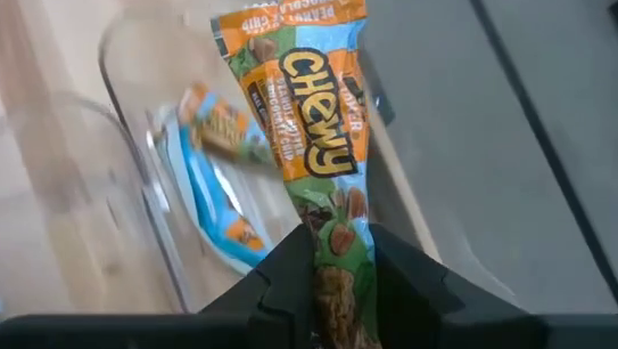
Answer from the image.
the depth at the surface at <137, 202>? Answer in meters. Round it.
0.3 m

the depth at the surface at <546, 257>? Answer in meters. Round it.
1.5 m

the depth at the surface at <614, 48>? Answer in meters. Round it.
1.9 m

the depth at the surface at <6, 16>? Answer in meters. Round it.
0.3 m

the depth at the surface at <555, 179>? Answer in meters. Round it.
1.6 m

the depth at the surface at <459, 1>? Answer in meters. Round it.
1.6 m

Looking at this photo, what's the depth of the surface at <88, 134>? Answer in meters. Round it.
0.3 m

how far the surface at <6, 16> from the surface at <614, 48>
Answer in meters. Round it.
2.5 m

